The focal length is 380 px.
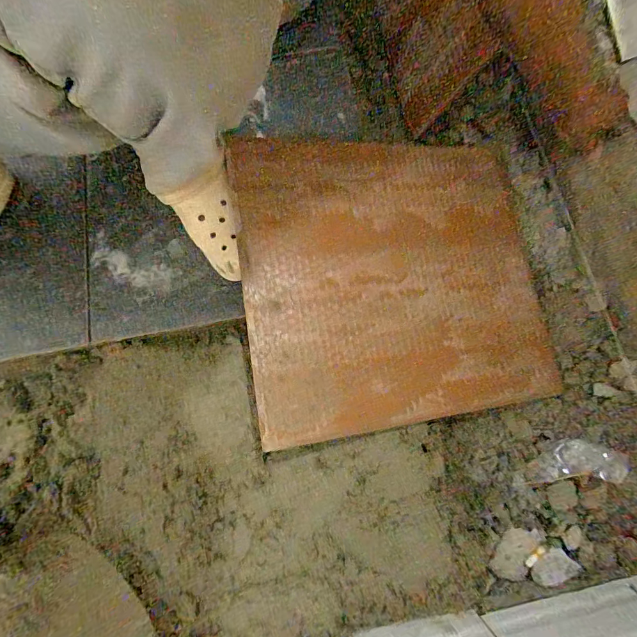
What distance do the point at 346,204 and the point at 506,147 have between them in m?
0.311

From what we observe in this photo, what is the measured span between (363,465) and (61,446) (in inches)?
14.50

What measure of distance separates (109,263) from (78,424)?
0.680 feet

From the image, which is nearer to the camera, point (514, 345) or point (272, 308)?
point (272, 308)

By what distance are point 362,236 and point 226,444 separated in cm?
30.9

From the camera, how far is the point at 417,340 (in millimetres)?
470

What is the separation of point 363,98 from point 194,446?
1.877ft

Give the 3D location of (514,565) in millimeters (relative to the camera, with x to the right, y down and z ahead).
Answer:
(240, 303, 460)

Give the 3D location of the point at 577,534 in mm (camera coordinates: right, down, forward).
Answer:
(323, 269, 469)

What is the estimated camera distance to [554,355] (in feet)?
1.716

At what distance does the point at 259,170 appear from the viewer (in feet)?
1.546

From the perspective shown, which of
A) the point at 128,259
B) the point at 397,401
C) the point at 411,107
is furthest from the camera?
the point at 411,107

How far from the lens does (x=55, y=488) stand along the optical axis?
1.492 ft

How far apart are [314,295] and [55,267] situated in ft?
1.168

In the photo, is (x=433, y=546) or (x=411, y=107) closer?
(x=433, y=546)

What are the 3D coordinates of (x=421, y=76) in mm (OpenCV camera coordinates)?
(160, -377, 585)

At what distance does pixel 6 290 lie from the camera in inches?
19.54

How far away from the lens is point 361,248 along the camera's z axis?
0.481 metres

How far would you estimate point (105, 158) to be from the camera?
52.5 cm

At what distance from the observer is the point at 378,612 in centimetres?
42.0

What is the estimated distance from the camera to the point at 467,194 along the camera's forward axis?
569 millimetres

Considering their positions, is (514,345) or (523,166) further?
(523,166)

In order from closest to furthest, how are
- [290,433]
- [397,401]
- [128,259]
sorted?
[290,433] → [397,401] → [128,259]
